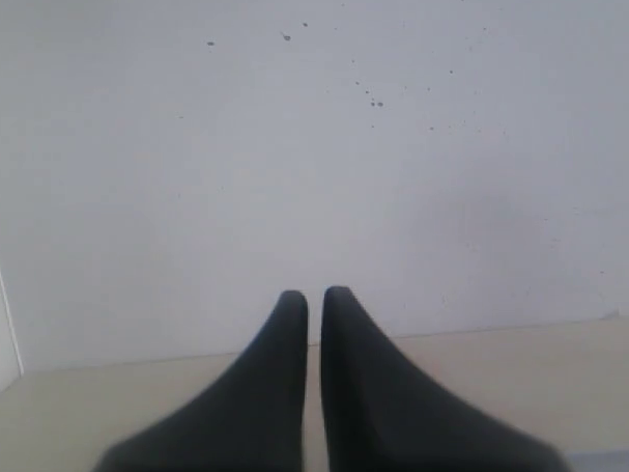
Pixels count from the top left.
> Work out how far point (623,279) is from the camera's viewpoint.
67.8 centimetres.
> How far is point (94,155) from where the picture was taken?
64.3 centimetres.
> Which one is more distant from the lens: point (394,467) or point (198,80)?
Point (198,80).
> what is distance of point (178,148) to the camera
64.0 centimetres.
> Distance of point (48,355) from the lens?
71.1 centimetres.
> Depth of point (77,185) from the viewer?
65.3 centimetres.
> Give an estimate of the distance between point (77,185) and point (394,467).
68.2 centimetres.
